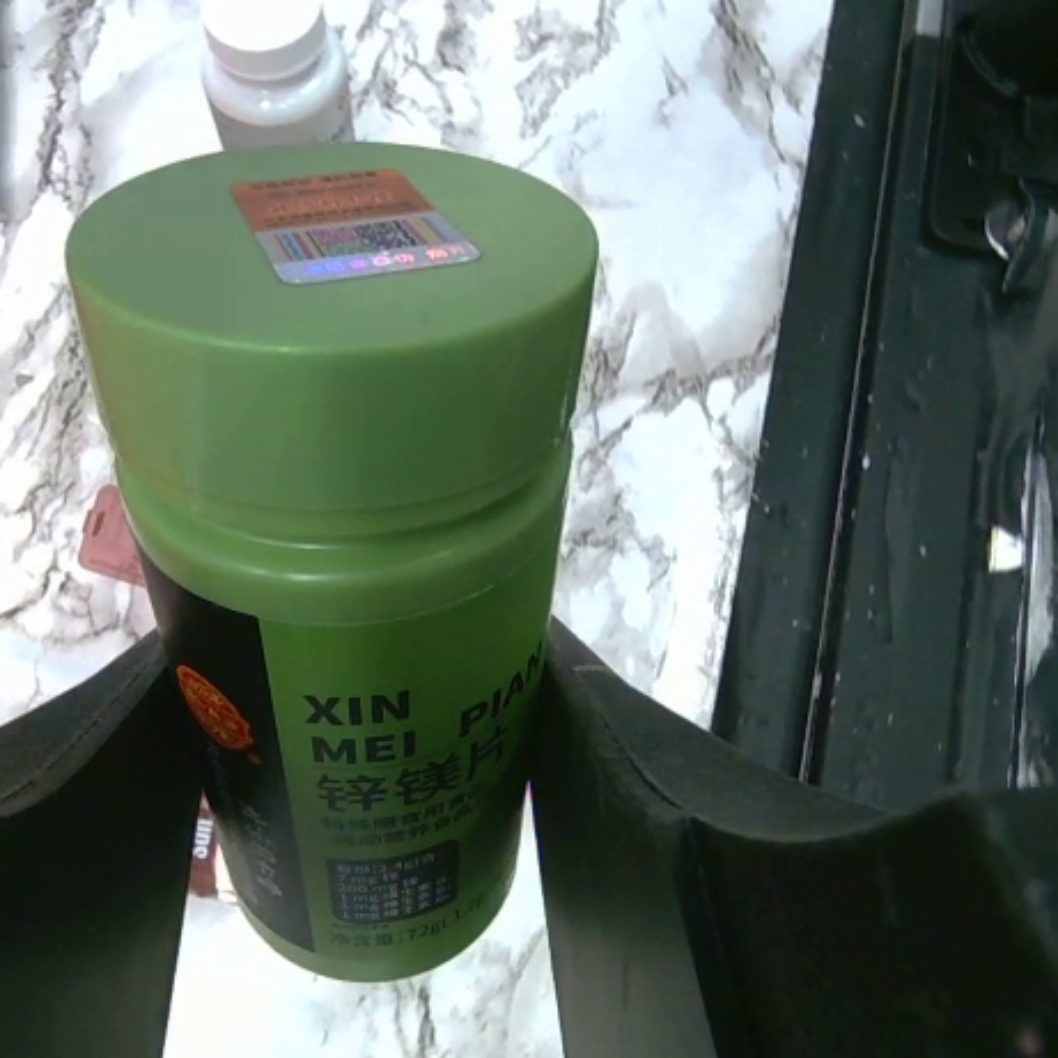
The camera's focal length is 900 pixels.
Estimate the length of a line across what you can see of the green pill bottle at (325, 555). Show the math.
Actual size: about 4.4 cm
Opposite edges: (133, 530), (552, 586)
Apparent size = sqrt((552 - 133)^2 + (586 - 530)^2) = 423 px
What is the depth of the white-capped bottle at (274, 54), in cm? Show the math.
Actual size: about 4.6 cm
Opposite edges: (206, 59), (343, 49)
Apparent size = sqrt((343 - 206)^2 + (59 - 49)^2) = 137 px
Depth = focal length * actual size / apparent size = 900 * 4.6 / 137 = 30.2 cm
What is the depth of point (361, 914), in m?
0.12
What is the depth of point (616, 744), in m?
0.09
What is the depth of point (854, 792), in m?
0.29
